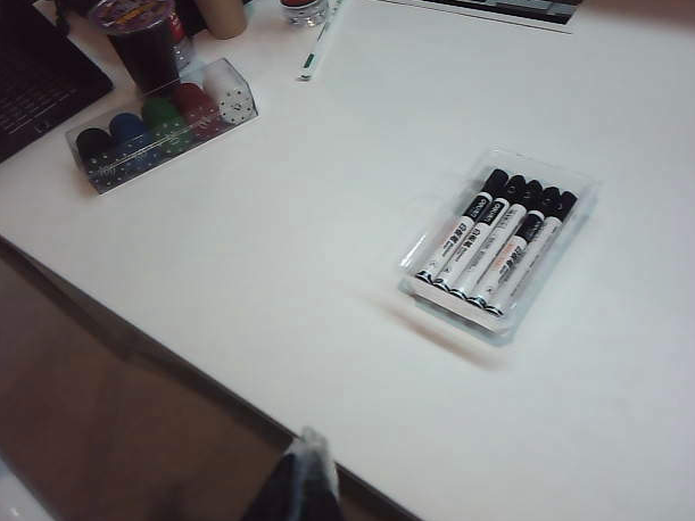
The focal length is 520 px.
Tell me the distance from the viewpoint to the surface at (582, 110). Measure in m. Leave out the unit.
0.531
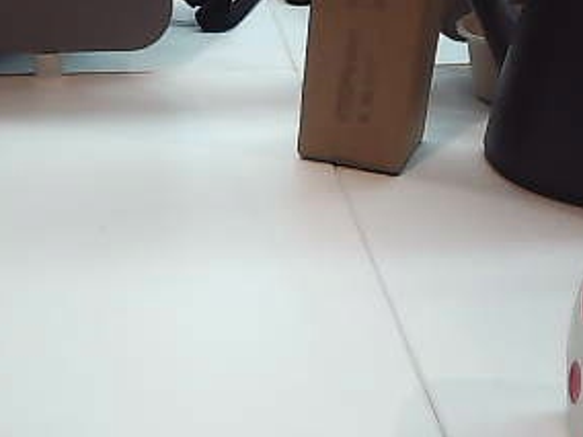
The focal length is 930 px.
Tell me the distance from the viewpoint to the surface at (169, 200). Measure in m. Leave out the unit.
0.545
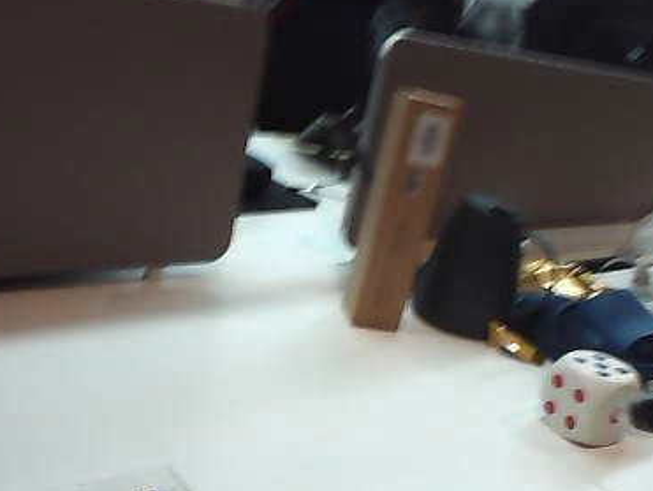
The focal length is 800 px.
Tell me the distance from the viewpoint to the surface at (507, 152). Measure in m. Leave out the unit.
1.332
